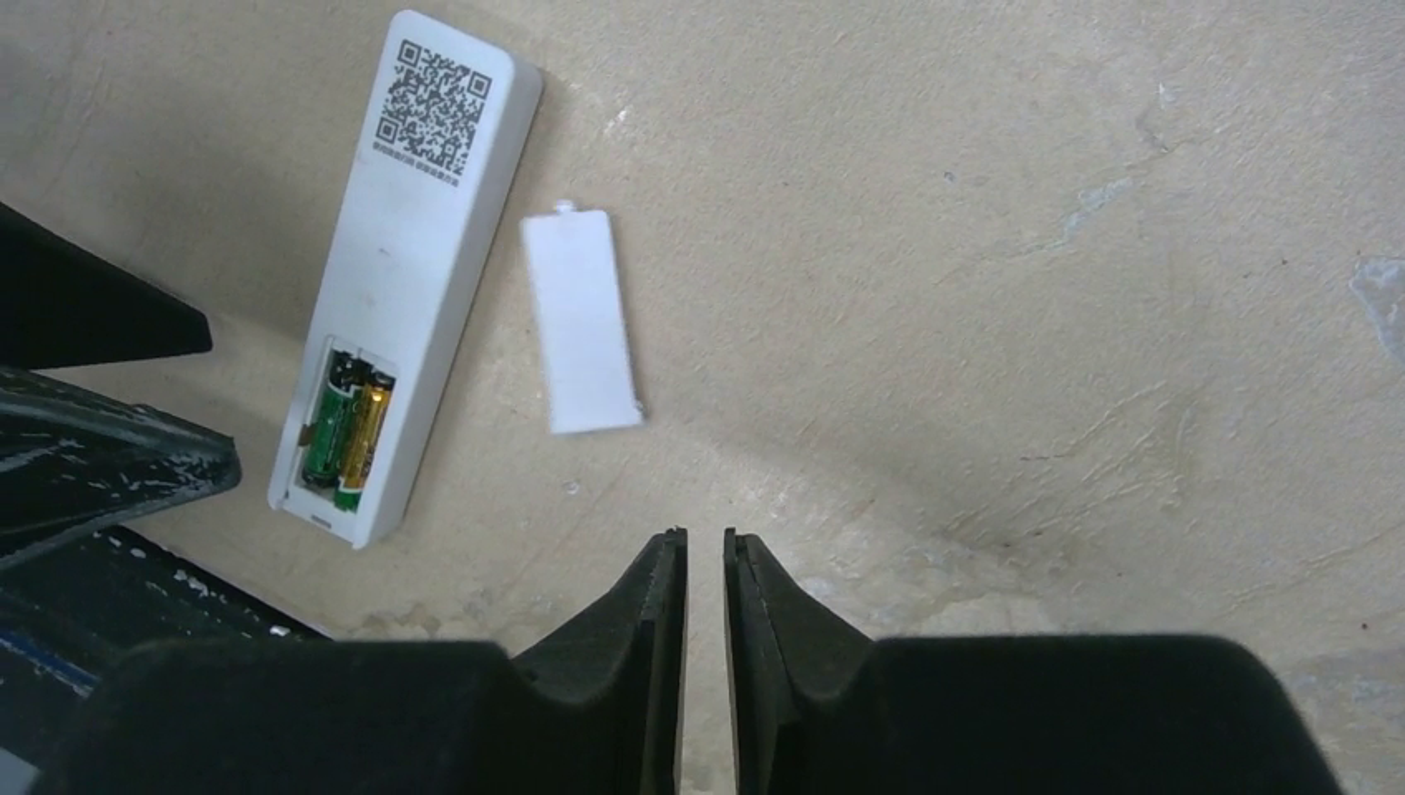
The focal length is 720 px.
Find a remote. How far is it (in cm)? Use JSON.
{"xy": [423, 232], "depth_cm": 18.7}
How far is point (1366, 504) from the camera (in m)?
0.188
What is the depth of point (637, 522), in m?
0.221
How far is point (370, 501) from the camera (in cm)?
21.0
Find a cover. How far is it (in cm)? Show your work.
Pixel: (580, 323)
Edge pixels: (564, 200), (598, 430)
Size in pixels = √((598 − 564)² + (430 − 200)²) = 232 px
Actual size ≈ 6.6 cm
Depth = focal length × actual size ÷ size in pixels = 720 × 6.6 ÷ 232 = 20.5 cm
